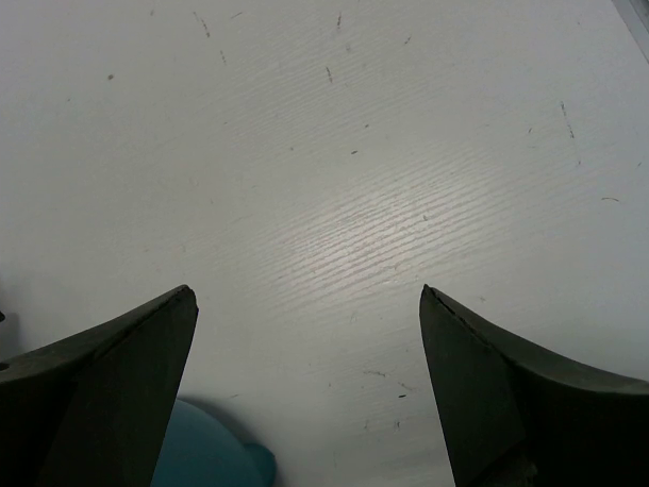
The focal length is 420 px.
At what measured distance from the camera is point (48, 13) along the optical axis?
446 millimetres

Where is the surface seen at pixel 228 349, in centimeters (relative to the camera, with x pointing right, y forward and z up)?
(-7.6, 32.7, -8.4)

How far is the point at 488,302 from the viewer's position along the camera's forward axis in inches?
10.60

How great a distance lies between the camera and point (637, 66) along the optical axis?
0.847 ft

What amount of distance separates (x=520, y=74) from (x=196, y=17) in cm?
28.3

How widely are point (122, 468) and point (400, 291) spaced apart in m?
0.218

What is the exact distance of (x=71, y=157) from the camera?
410 mm

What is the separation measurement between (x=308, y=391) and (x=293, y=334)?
0.043m

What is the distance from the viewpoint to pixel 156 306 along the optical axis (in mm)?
119

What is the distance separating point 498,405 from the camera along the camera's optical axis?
0.083 m

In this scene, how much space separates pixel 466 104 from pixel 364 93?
7.5cm

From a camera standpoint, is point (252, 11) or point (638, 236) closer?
point (638, 236)

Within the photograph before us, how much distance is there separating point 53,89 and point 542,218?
47.3cm

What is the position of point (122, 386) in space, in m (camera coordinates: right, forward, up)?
(-0.047, 0.095, -0.033)

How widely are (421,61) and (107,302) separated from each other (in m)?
0.332

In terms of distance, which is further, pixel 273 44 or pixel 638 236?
pixel 273 44

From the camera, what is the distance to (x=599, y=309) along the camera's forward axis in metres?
0.248

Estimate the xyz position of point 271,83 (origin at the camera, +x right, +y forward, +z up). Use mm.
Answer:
(-43, 344, 132)

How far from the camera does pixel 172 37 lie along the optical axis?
1.264 ft

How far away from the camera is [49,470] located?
0.232ft

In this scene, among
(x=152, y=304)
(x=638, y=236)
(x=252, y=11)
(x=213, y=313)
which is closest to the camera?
(x=152, y=304)

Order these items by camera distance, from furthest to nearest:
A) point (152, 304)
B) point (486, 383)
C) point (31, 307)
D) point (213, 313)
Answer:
point (31, 307) > point (213, 313) > point (152, 304) > point (486, 383)

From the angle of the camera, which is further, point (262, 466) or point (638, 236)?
point (262, 466)
